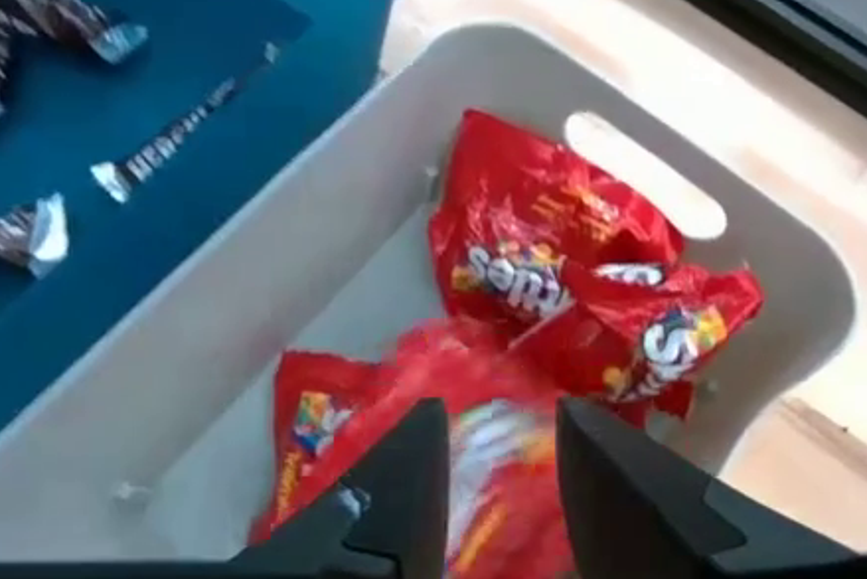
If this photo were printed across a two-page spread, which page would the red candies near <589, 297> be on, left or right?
Right
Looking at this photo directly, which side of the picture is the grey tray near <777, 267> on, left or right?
Right
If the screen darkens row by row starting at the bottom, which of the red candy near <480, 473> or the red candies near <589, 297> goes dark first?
The red candy
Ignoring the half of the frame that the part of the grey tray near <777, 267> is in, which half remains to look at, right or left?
Left
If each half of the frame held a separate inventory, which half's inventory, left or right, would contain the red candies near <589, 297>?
Right
